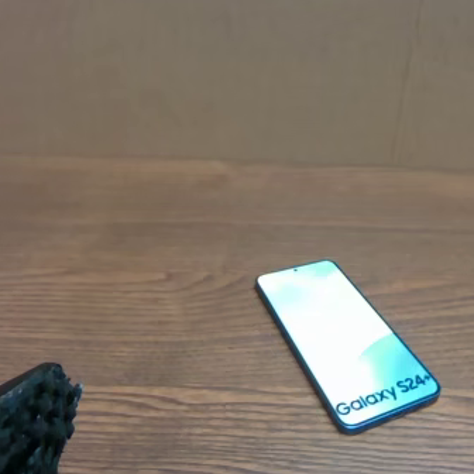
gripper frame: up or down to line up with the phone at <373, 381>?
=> Down.
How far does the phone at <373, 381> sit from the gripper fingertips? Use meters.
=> Around 0.22 m.
